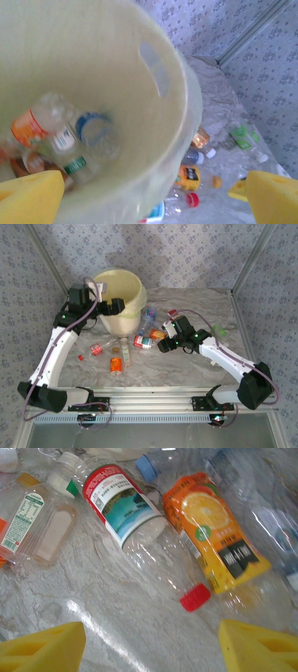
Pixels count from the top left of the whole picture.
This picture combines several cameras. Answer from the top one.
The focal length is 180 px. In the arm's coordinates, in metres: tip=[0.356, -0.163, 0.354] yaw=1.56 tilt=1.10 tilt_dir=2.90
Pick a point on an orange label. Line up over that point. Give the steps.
Orange label: pixel (27, 129)
Spot straight below the gripper: (130, 194)
Gap right in the picture ≈ -0.119 m
Gap up in the picture ≈ 0.113 m
Picture right, in the arm's axes = (cos(yaw), sin(yaw)) = (cos(1.56), sin(1.56)) = (0.011, 1.000)
Picture up, in the arm's axes = (-sin(yaw), cos(yaw)) = (-1.000, 0.011)
Move = gap right * picture right + gap up * picture up = -0.119 * (0.011, 1.000) + 0.113 * (-1.000, 0.011) = (-0.114, -0.118) m
New position = tip + move = (0.356, -0.163) + (-0.114, -0.118) = (0.242, -0.281) m
Length of the move = sqrt((-0.114)^2 + (-0.118)^2) = 0.164 m
Lined up already (within 0.02 m)? 0.164 >= 0.02, so no
